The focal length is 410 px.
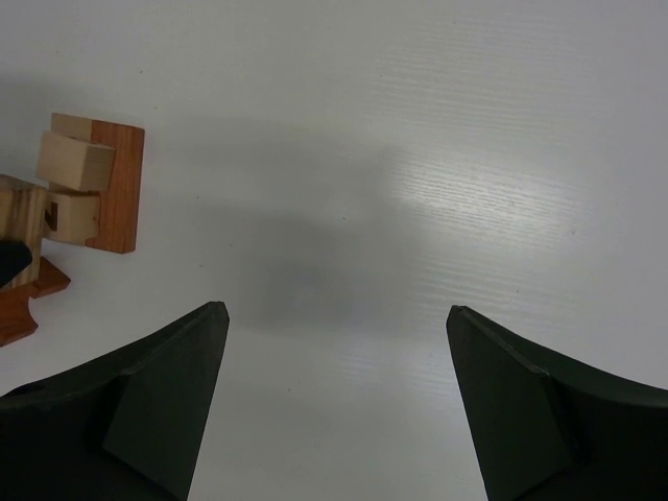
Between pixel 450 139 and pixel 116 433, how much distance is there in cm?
25.1

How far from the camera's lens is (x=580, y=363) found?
0.292 feet

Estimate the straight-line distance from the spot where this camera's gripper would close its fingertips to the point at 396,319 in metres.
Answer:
0.15

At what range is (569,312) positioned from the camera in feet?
0.93

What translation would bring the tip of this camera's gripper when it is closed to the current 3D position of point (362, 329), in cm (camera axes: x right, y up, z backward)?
(1.8, -3.2, -14.8)

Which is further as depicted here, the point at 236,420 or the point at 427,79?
the point at 236,420

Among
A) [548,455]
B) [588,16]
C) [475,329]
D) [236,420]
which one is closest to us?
[548,455]

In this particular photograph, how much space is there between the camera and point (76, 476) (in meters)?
0.07

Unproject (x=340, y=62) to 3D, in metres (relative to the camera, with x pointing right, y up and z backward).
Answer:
(-0.001, 0.127, -0.268)

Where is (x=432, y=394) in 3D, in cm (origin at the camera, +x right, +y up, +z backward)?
(6.7, -10.2, -30.1)

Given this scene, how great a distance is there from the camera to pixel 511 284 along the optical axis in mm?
282

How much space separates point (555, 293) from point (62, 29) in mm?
386

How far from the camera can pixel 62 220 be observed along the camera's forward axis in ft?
0.85

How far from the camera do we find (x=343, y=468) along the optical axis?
317mm

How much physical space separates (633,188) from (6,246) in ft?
1.23

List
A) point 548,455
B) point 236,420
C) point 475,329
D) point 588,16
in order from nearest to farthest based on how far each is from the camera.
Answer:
point 548,455 < point 475,329 < point 588,16 < point 236,420

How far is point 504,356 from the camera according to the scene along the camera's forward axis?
9.8cm

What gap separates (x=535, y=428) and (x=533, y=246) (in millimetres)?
218

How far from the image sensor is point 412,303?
11.45 inches

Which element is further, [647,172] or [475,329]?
[647,172]

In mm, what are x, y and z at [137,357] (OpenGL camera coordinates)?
(-46, -23, -92)

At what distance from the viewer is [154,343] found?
10.1 cm

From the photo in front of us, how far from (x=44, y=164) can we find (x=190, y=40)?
123mm

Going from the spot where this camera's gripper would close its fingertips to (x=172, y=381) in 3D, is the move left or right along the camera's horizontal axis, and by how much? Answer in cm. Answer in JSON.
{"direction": "left", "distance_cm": 3.9}

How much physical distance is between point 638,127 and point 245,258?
27.4 centimetres

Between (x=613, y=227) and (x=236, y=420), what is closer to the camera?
(x=613, y=227)

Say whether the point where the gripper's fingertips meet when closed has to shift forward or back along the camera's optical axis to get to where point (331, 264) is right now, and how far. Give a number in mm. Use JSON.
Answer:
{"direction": "forward", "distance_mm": 143}
